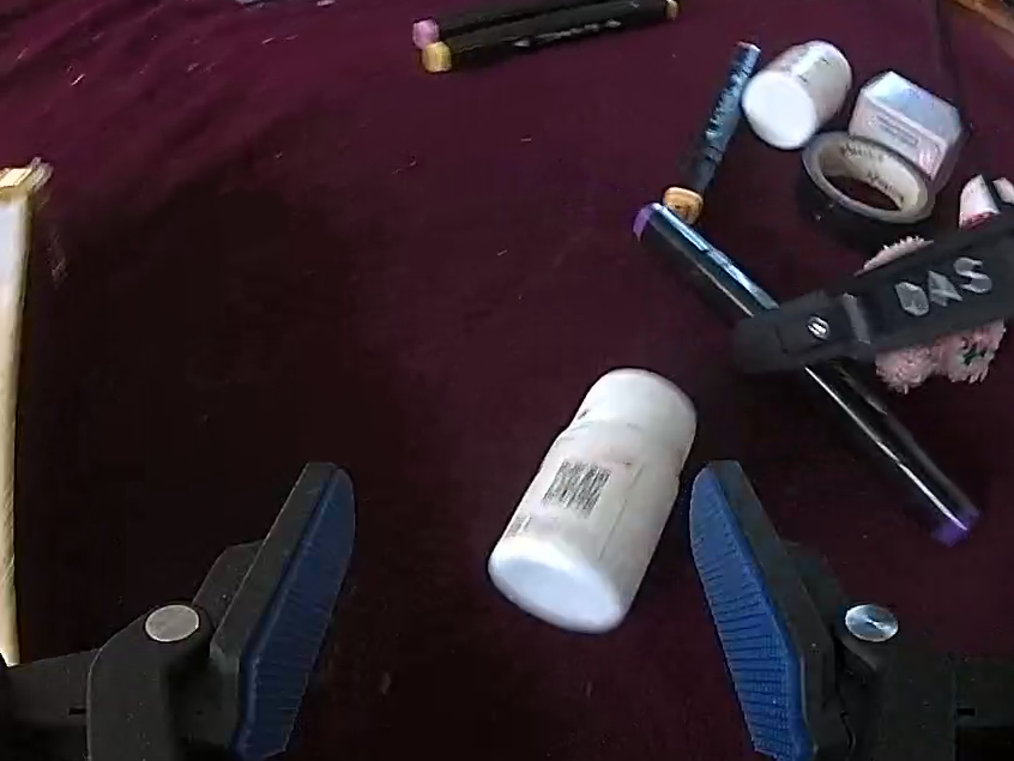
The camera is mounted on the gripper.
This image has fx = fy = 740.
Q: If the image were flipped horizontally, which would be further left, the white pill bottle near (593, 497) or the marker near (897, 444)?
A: the marker
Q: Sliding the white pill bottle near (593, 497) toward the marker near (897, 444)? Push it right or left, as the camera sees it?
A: right
